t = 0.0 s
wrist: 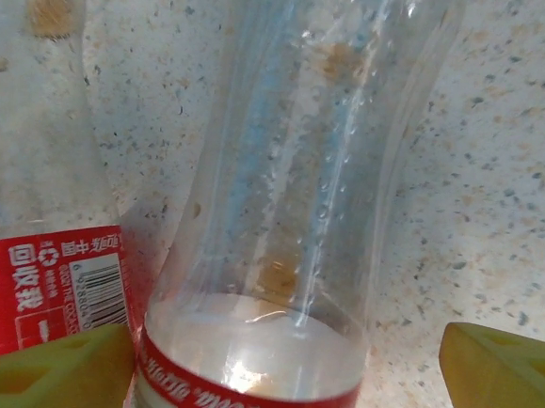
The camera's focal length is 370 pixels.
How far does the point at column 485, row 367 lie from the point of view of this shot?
7.3cm
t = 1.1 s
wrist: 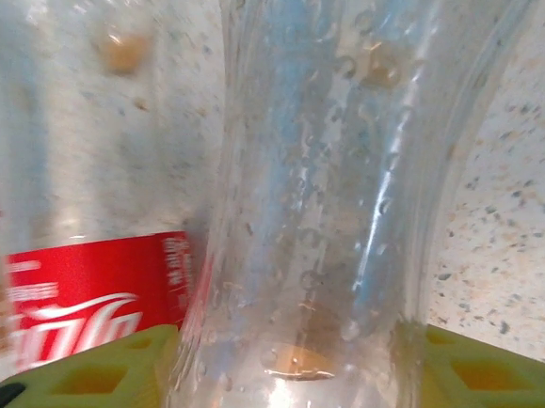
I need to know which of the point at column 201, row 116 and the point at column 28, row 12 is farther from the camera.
the point at column 28, row 12
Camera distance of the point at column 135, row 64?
17.9cm
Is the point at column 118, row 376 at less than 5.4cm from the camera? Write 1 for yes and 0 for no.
0
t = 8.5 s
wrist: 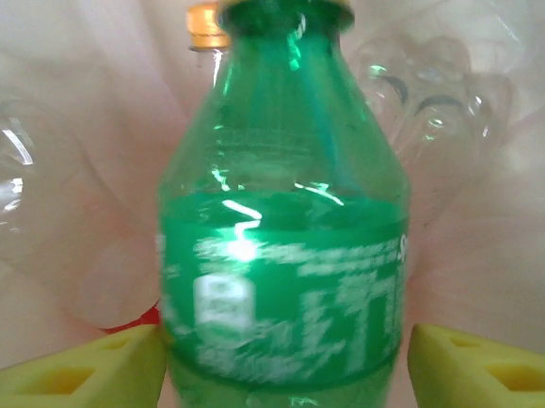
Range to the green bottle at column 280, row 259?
6.8cm
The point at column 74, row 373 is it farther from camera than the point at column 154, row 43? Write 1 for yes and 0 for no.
0
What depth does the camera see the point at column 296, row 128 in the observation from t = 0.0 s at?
13.5cm
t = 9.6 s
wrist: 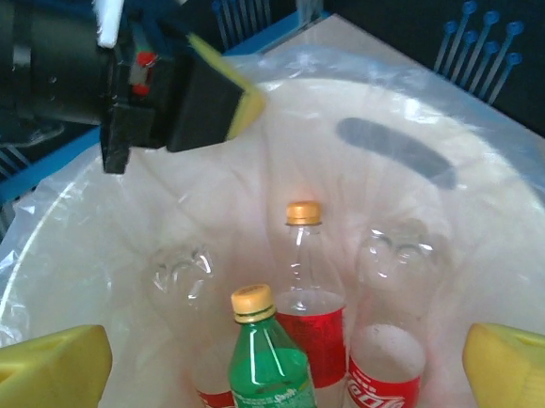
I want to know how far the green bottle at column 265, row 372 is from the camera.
25.8cm
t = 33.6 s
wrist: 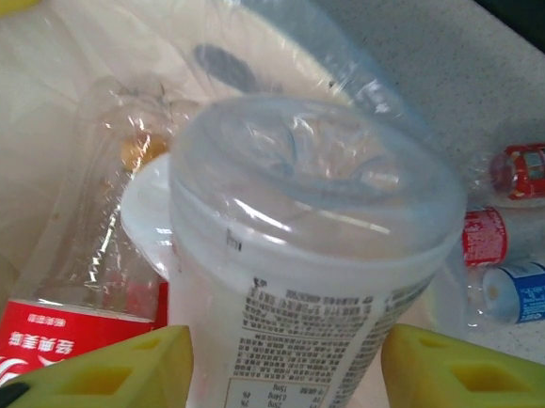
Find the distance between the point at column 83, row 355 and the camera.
7.3cm
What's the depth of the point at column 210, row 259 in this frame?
7.6cm
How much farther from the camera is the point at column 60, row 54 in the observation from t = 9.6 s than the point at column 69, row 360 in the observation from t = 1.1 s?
10.0cm
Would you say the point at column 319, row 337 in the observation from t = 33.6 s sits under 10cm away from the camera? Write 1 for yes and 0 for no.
1
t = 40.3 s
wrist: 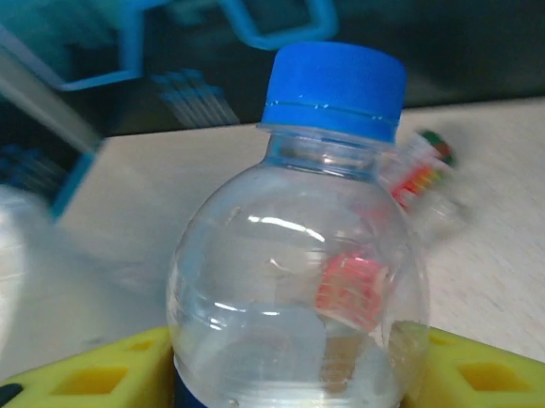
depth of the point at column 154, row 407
7.1cm
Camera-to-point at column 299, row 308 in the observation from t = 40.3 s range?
6.7cm
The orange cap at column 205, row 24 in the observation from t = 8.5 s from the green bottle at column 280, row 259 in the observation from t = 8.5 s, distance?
14.3cm
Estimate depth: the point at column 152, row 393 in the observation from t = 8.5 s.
8.5cm
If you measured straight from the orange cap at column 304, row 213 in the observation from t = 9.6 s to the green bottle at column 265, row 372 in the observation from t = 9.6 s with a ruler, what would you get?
13.2cm
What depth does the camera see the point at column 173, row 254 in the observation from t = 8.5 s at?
7.7cm
